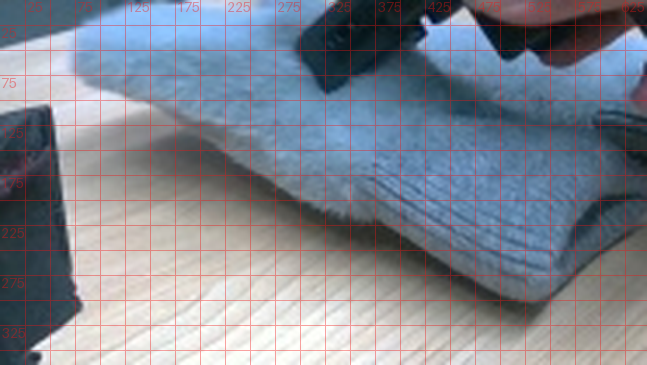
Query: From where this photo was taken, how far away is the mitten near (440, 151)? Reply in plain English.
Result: 232 millimetres from the camera.
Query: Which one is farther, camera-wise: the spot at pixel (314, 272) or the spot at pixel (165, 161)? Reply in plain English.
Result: The spot at pixel (165, 161) is the farther one.
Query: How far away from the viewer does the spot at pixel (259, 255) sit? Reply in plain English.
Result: Around 259 millimetres.
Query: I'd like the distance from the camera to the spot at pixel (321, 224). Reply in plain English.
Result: It's about 274 millimetres away.
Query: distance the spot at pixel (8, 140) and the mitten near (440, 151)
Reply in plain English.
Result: Around 164 millimetres.
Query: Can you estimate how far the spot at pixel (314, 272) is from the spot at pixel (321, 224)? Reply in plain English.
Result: Around 31 millimetres.
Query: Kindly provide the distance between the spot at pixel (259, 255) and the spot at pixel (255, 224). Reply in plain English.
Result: The distance is about 20 millimetres.
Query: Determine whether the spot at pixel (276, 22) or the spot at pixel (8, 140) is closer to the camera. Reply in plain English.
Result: The spot at pixel (8, 140), it seems.
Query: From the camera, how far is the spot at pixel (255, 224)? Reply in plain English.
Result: About 276 millimetres.
